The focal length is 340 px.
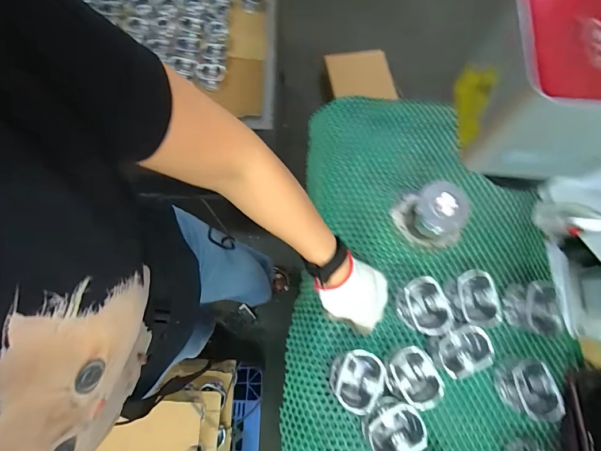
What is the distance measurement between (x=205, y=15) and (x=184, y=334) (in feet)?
3.283

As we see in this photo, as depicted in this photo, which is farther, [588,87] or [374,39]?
[374,39]

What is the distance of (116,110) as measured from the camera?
0.718ft

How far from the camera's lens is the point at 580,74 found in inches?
8.25

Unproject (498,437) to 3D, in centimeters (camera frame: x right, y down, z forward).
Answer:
(28.0, 30.0, 48.0)

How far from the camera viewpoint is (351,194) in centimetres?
57.0

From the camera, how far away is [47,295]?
0.583 ft

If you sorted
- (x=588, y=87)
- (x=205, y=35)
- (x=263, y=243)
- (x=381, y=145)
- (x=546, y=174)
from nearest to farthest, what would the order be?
(x=588, y=87) → (x=546, y=174) → (x=381, y=145) → (x=205, y=35) → (x=263, y=243)

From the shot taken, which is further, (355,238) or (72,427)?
(355,238)

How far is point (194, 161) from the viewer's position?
0.270m

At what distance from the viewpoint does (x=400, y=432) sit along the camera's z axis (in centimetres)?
46.7

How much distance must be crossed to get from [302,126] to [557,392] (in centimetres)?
118.2

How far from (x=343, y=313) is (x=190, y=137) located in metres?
0.311

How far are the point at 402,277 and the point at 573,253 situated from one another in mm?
285

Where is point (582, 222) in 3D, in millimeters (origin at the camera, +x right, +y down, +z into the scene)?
(288, -3, 347)

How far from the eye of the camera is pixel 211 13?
1043mm

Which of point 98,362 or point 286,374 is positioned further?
point 286,374

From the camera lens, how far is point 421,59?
1629mm

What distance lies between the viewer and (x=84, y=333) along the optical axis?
0.646 ft

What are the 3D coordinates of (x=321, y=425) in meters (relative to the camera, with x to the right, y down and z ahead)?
(0.031, 0.288, 0.489)

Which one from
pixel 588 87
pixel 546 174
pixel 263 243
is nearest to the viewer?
pixel 588 87

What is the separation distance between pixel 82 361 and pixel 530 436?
57.6cm

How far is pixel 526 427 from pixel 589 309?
0.212 m
